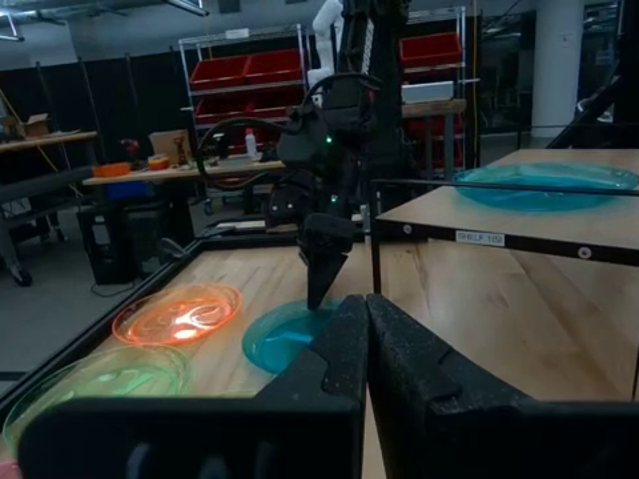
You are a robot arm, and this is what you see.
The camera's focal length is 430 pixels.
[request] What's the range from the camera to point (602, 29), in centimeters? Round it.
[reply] approx. 362 centimeters
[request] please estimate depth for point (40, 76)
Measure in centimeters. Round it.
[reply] approx. 446 centimeters
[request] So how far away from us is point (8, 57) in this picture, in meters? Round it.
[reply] approx. 4.61 meters
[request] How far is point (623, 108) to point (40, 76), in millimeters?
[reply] approx. 5240 millimeters
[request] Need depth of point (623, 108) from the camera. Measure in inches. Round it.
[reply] approx. 27 inches
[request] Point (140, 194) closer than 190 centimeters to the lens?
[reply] no
